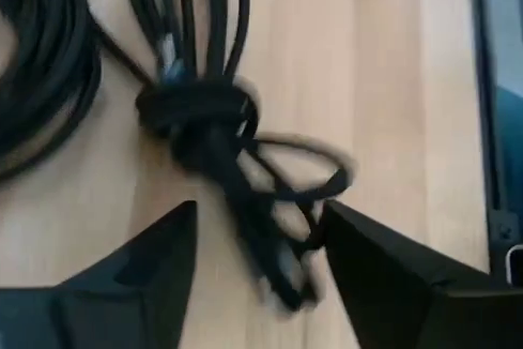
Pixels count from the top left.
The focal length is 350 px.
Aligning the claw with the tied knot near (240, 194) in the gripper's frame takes 1 cm left and 1 cm up.
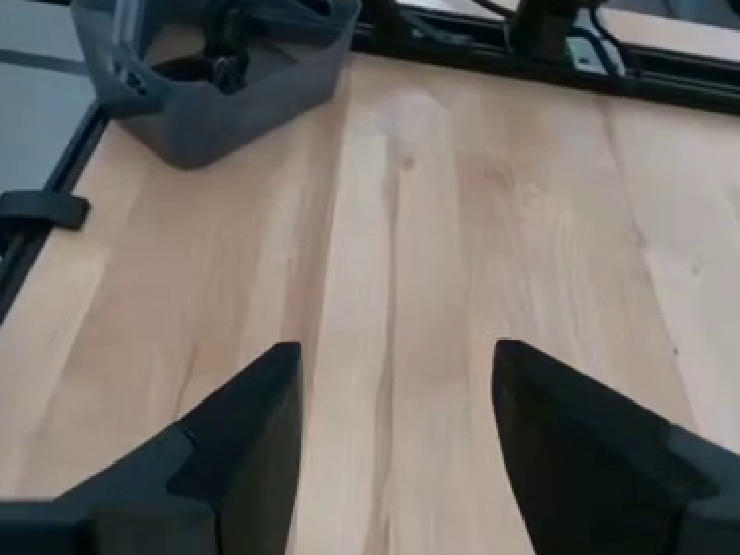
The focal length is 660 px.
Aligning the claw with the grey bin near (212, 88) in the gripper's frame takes 9 cm left and 1 cm up.
